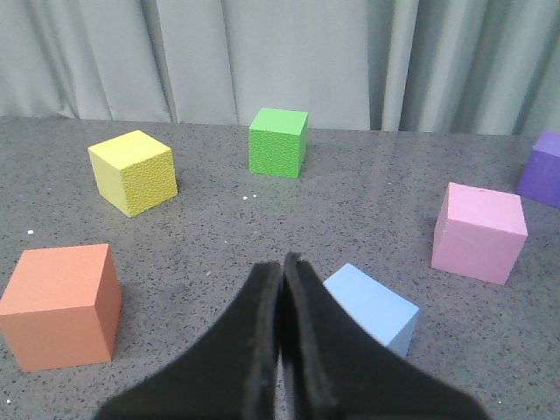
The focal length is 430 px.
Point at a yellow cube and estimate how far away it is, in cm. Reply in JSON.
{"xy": [133, 164], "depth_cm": 42.5}
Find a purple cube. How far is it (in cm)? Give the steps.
Pixel: (539, 184)
Edge pixels: (539, 137), (539, 200)
Size in the image = 200 − 137 = 63 px
Physical size ≈ 7.1 cm
Distance = focal length × physical size ÷ size in the image = 430 × 7.1 ÷ 63 = 48.5 cm
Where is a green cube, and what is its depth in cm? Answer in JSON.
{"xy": [278, 130], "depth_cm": 49.1}
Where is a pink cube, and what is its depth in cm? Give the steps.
Pixel: (481, 229)
Edge pixels: (469, 277), (491, 190)
Size in the image = √((491 − 469)² + (277 − 190)²) = 90 px
Physical size ≈ 8.2 cm
Distance = focal length × physical size ÷ size in the image = 430 × 8.2 ÷ 90 = 39.2 cm
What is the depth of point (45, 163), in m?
0.534
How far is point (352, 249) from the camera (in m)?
0.418
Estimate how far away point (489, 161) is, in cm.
56.4
